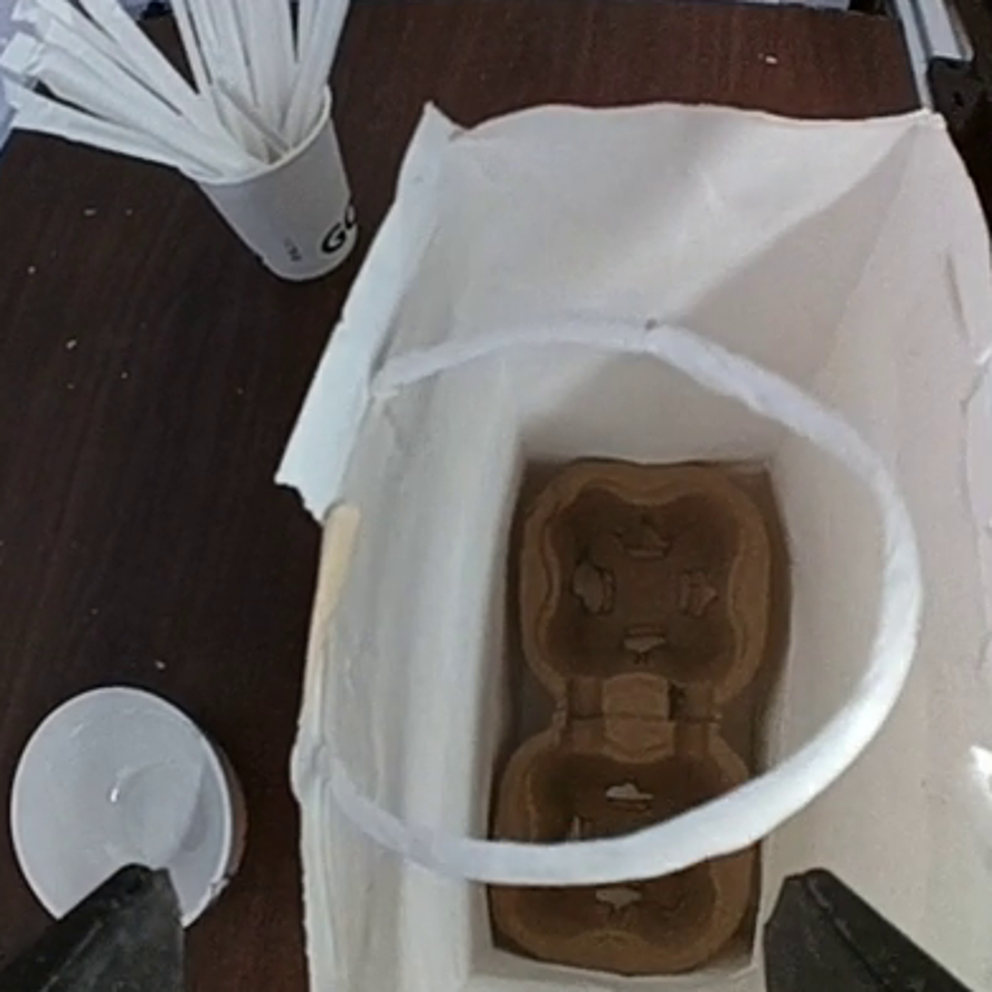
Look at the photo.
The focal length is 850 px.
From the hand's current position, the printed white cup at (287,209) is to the left.
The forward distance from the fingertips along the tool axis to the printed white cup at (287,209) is 38.2 centimetres.
